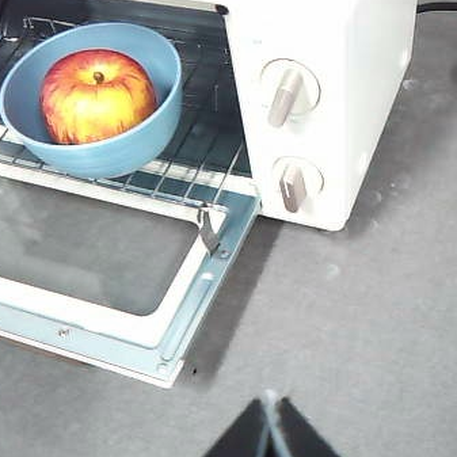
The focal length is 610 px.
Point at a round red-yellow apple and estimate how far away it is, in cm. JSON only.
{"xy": [96, 94], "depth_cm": 37.5}
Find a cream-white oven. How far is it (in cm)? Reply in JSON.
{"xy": [12, 248], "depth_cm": 50.7}
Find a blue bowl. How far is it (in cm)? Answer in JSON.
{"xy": [118, 155], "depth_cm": 37.9}
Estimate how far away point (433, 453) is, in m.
0.385
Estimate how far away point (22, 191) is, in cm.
54.1
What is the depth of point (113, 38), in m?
0.418
